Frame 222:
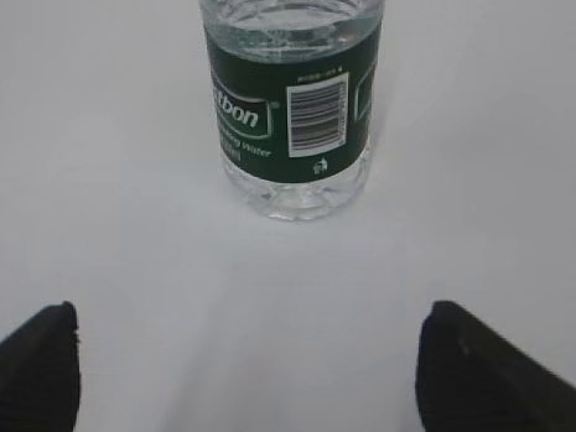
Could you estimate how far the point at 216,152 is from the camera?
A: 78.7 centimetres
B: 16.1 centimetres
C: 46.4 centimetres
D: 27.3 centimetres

D

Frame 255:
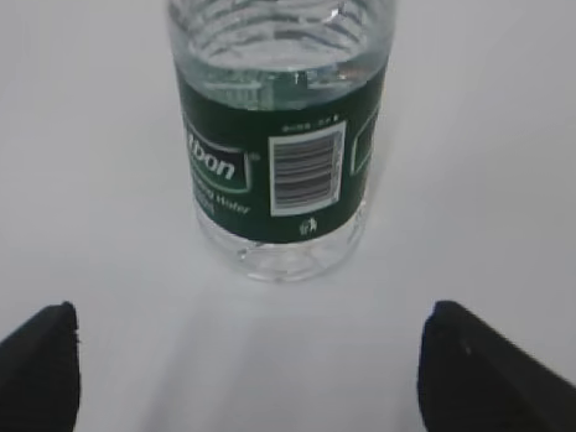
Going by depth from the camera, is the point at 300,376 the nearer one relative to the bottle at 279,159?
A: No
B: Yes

A

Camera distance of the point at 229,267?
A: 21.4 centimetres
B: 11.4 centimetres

A

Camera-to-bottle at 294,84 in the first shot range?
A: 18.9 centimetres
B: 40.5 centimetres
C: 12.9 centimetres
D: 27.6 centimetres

A

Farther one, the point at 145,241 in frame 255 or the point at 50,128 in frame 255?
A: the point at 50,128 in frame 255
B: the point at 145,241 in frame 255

A

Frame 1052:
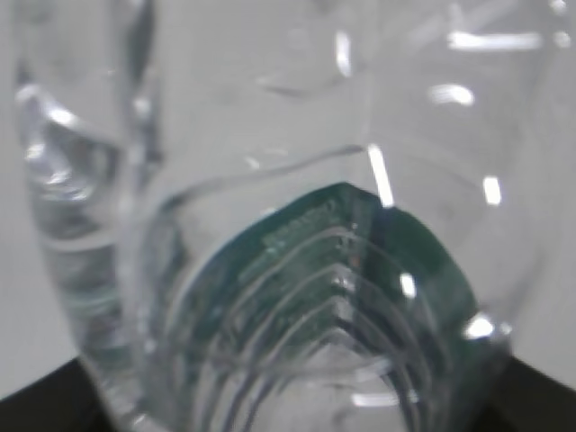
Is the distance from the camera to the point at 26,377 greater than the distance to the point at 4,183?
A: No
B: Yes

B

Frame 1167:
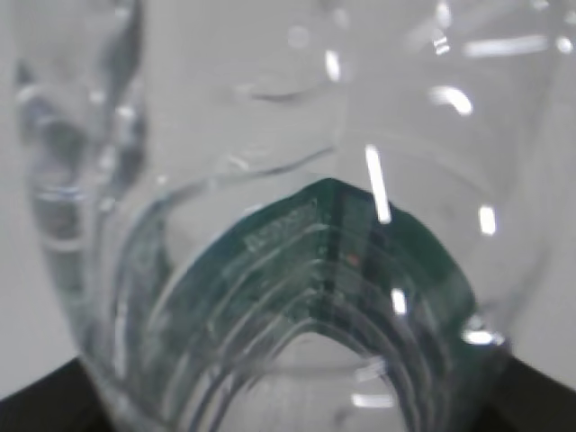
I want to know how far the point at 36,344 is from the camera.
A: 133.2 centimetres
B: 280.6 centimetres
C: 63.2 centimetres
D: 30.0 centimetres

D

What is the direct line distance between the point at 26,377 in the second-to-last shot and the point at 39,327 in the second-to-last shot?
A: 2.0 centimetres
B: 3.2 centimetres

B

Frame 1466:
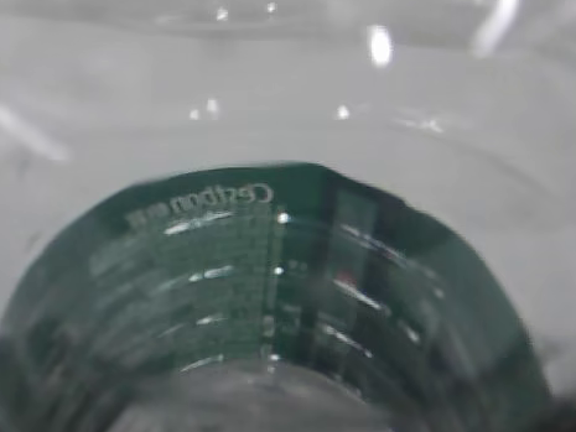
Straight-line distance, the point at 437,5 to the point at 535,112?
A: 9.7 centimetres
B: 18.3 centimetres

A

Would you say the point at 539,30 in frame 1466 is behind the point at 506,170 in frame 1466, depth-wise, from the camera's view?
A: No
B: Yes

B

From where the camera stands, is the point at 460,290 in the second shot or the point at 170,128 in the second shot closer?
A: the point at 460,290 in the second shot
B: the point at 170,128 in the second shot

A

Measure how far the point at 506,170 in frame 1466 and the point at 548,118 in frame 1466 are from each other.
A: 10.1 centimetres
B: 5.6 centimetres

B

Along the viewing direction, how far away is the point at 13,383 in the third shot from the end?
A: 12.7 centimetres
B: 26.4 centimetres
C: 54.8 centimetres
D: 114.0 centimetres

B

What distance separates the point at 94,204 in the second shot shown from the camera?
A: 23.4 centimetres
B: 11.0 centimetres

A

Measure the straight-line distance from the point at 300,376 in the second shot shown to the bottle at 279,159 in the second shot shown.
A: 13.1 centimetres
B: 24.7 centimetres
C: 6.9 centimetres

C

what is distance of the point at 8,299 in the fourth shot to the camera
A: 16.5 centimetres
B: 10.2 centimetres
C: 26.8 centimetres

C

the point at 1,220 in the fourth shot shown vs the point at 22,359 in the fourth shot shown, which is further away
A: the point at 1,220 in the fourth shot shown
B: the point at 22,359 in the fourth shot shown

B

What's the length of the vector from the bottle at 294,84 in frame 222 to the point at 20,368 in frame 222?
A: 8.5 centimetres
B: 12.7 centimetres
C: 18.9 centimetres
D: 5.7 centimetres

B

